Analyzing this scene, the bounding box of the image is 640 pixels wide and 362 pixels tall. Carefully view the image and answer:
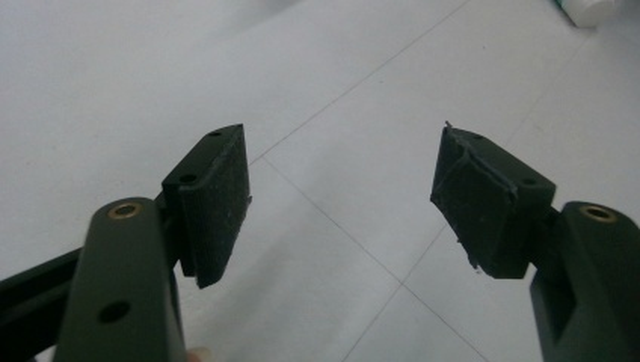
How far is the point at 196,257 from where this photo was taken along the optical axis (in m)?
0.082

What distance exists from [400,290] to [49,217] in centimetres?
15.6

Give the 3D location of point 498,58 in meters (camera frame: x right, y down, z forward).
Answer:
(0.131, -0.090, 0.239)

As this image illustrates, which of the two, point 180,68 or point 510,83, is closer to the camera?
point 180,68

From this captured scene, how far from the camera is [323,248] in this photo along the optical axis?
0.492 feet

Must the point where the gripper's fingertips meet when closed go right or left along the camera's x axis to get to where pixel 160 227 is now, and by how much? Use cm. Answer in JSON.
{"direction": "left", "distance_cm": 4.0}

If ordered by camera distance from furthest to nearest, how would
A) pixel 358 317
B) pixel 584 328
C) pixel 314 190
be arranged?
1. pixel 314 190
2. pixel 358 317
3. pixel 584 328

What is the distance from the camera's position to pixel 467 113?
205 millimetres

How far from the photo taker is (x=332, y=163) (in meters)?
0.173

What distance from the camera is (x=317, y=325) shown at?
133 millimetres

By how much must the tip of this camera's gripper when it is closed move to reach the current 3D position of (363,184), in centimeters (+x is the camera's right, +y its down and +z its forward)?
(1.7, 0.6, 6.2)

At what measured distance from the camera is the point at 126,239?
0.068m

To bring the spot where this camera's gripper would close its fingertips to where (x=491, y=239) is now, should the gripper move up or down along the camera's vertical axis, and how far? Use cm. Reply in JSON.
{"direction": "down", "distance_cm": 1.9}

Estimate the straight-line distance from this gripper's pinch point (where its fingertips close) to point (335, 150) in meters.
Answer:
0.071

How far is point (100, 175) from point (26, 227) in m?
0.034

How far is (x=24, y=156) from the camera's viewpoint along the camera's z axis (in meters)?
0.151

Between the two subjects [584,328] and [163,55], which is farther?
[163,55]

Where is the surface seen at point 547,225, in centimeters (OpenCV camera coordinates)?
(5.3, 1.0, 7.6)

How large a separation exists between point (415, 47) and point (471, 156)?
168mm

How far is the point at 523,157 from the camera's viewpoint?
0.636ft

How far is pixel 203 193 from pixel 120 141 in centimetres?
11.6

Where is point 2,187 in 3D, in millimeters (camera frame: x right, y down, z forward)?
(-139, 3, 143)

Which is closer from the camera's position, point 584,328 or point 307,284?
point 584,328

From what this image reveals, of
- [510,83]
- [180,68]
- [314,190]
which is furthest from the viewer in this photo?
[510,83]

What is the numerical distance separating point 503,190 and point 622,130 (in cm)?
21.6

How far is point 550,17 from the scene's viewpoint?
0.908 ft

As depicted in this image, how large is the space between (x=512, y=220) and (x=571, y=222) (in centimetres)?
1.1
